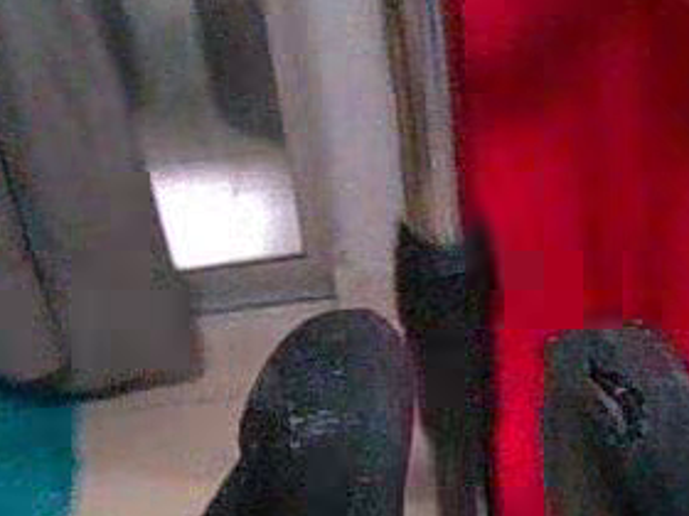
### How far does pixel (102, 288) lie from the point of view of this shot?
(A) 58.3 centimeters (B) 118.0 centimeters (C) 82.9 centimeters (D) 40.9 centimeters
B

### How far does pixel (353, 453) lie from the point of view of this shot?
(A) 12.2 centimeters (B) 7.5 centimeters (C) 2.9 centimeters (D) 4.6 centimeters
B

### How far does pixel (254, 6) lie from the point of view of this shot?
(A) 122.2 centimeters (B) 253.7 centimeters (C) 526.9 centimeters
A

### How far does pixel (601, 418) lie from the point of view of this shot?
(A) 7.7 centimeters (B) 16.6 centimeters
A

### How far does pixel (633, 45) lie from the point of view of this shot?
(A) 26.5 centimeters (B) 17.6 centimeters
A

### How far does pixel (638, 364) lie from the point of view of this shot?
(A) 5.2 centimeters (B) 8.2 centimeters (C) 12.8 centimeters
B

